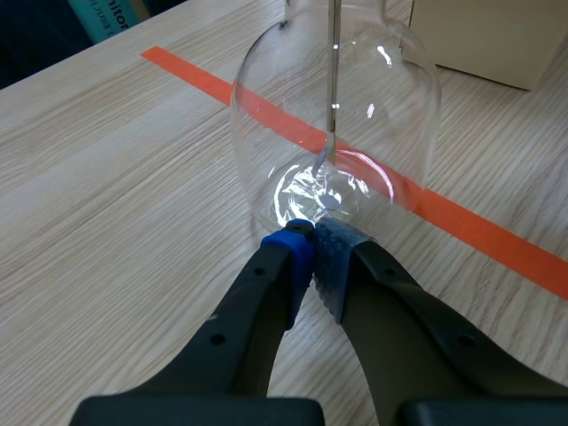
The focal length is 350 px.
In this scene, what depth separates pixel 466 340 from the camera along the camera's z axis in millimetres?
67

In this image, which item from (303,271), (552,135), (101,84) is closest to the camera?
(303,271)

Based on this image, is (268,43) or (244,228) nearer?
(268,43)

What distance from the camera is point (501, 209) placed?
0.182m

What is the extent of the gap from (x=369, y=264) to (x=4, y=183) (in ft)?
0.858

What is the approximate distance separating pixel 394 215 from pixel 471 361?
125 millimetres

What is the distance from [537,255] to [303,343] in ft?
0.391

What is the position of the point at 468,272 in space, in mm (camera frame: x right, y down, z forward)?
(85, 25, 164)

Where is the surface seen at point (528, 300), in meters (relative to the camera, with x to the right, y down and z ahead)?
(0.107, 0.035, 0.153)

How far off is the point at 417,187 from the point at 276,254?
112 mm

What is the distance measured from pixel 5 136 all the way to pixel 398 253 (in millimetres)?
302

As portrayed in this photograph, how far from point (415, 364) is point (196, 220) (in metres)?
0.152

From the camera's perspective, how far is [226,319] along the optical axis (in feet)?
0.239

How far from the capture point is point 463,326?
0.070 m

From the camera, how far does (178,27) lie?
0.350 meters

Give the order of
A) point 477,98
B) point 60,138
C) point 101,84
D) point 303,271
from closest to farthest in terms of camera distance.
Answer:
point 303,271 → point 477,98 → point 60,138 → point 101,84

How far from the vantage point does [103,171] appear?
0.232 meters

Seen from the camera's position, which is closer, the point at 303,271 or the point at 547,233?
the point at 303,271

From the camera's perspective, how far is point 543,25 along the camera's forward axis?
20.6 cm

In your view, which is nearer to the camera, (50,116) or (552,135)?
(552,135)

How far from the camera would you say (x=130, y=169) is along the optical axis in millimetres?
231

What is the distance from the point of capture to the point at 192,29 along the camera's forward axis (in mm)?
342

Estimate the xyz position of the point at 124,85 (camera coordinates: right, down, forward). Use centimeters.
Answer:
(-13.8, -11.5, 29.3)
